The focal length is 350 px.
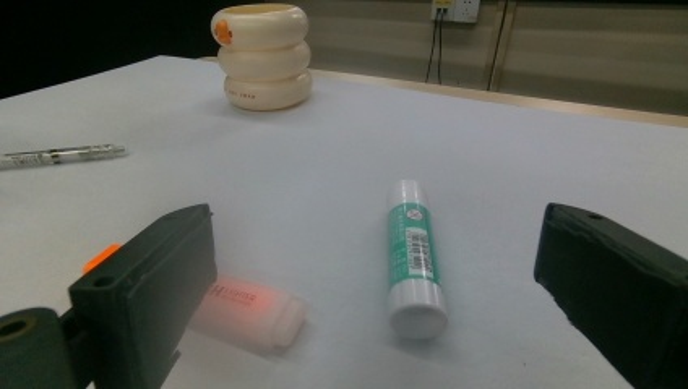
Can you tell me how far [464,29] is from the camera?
135.1 cm

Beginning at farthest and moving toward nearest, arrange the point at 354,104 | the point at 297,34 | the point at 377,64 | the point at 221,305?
the point at 377,64
the point at 354,104
the point at 297,34
the point at 221,305

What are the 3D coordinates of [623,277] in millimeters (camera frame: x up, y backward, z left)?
(-17, -68, -55)

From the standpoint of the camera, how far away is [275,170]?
0.285m

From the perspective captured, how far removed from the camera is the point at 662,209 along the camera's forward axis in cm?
23.2

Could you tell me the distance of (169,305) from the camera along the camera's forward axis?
0.069 m

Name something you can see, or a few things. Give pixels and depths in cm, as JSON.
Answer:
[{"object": "glue stick", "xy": [414, 256], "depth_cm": 16.7}, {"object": "highlighter", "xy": [247, 308], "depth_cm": 15.7}]

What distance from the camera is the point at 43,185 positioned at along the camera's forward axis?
274mm

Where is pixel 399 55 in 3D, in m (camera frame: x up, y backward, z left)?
(0.581, -1.481, -0.238)

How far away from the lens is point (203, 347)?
0.516 ft

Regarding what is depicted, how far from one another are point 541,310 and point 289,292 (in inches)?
4.89

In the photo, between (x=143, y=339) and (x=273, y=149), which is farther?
(x=273, y=149)

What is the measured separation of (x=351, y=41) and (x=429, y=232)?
151.5 cm

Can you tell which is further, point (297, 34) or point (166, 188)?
point (297, 34)

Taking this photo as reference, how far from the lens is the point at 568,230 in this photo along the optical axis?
0.082 meters

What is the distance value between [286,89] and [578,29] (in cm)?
131.9

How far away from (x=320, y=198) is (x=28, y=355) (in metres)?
0.207

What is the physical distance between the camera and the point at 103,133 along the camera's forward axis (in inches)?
13.96
